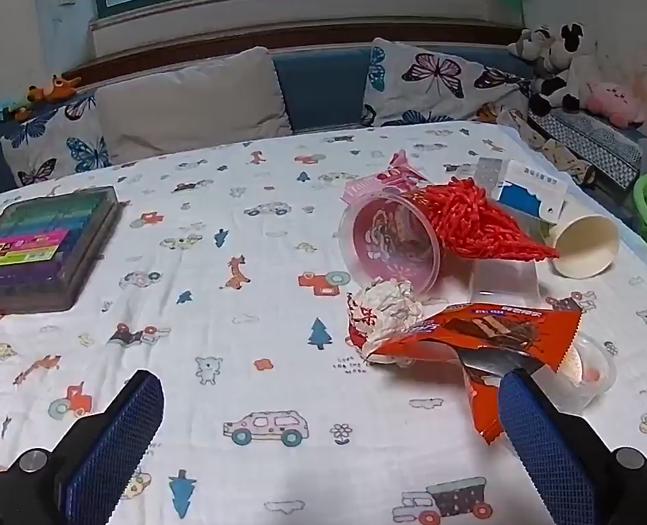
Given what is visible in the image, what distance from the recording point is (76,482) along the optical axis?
6.2 centimetres

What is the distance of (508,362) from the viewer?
0.186m

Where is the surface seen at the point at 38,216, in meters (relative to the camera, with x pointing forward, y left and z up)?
(0.440, 0.366, 0.058)

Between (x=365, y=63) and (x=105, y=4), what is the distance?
153.0cm

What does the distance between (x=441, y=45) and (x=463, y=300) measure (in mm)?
1428

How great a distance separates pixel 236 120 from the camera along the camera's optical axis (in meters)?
1.195

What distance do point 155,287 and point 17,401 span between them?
175 millimetres

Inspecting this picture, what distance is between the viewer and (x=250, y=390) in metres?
0.278

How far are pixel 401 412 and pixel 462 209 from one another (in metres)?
0.144

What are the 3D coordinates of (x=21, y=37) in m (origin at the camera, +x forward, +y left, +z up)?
(1.123, 1.182, 0.873)

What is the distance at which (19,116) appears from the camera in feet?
3.893

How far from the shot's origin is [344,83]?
4.303 feet

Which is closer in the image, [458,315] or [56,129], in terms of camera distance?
[458,315]

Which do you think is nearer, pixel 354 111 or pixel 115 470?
pixel 115 470

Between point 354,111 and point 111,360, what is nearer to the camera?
point 111,360

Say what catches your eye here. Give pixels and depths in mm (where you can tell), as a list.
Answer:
- pink plastic cup (390,240): 388 mm
- white paper cup (585,240): 333 mm
- red mesh bag (477,223)
- orange snack wrapper (491,338): 197 mm
- crumpled paper ball (390,308): 277 mm

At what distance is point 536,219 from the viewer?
33.7 centimetres

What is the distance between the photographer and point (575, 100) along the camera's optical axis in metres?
1.153
